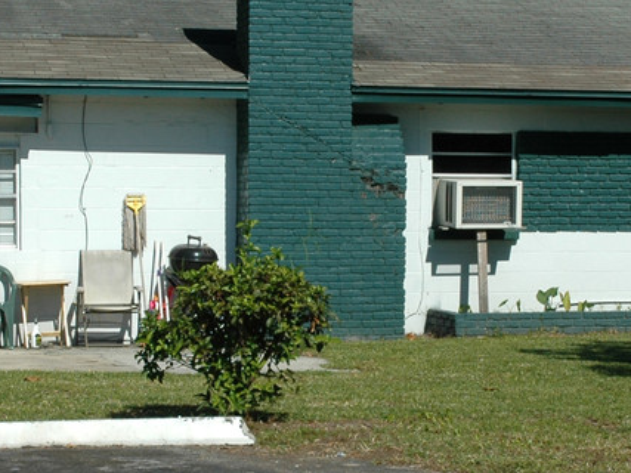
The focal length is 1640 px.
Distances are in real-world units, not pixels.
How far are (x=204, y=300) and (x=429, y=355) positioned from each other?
18.4ft

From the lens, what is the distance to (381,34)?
62.6 ft

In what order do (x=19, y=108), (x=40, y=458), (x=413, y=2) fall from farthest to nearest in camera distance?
(x=413, y=2)
(x=19, y=108)
(x=40, y=458)

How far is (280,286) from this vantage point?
33.6ft

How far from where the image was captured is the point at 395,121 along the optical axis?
17521 mm

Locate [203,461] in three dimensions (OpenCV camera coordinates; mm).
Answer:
(-647, 1297, 9418)

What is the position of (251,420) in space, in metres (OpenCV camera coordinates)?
(-0.42, 1.22, 10.84)

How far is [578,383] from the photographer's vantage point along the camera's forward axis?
13.2m

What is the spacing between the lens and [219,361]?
10.4 metres

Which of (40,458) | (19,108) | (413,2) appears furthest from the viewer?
(413,2)

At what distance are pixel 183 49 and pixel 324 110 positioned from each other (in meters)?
1.83

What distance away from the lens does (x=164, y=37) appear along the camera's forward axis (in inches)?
717

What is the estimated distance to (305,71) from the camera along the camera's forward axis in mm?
16979

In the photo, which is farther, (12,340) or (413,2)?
(413,2)

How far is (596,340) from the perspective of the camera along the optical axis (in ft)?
55.3

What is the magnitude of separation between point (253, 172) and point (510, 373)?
4.15 meters

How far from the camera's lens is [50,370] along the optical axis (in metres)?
14.1

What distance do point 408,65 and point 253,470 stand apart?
9.43 metres

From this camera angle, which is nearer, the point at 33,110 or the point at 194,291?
the point at 194,291

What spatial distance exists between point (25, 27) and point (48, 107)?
1649 mm

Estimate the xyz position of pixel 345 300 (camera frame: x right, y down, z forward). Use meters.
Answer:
(0.31, 0.67, 17.13)

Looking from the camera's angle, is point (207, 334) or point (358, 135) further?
point (358, 135)

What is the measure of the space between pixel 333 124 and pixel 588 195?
3.24 m
